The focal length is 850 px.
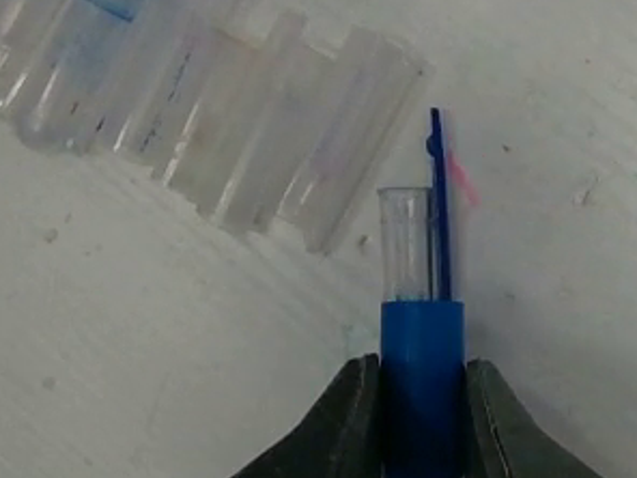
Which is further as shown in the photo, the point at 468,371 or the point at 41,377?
the point at 41,377

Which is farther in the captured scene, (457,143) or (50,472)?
(50,472)

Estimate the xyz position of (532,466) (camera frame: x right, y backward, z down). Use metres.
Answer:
(0.024, -0.094, 0.026)

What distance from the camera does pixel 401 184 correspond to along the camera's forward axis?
168mm

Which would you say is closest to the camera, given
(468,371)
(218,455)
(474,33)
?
(468,371)

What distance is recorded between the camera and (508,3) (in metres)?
0.160

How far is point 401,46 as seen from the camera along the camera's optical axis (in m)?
0.167

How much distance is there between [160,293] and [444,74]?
0.075 metres

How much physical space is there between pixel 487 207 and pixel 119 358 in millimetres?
85

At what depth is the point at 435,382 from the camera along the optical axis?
0.138 metres

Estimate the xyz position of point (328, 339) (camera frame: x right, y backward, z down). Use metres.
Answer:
(0.002, -0.175, 0.020)

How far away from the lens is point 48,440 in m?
0.195

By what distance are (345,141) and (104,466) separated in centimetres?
8.9

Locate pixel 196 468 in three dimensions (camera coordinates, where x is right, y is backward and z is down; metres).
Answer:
(-0.025, -0.185, 0.049)

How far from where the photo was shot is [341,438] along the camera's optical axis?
10.5 cm

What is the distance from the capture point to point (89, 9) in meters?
0.185

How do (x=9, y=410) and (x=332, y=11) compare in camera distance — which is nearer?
(x=332, y=11)

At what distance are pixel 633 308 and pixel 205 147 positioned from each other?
0.303ft

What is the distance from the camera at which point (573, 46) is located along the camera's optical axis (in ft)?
0.516

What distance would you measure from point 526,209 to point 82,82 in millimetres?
97

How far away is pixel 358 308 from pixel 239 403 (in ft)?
0.108

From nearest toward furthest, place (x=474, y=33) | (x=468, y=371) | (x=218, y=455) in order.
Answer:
(x=468, y=371) < (x=474, y=33) < (x=218, y=455)

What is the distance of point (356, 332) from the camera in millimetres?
173
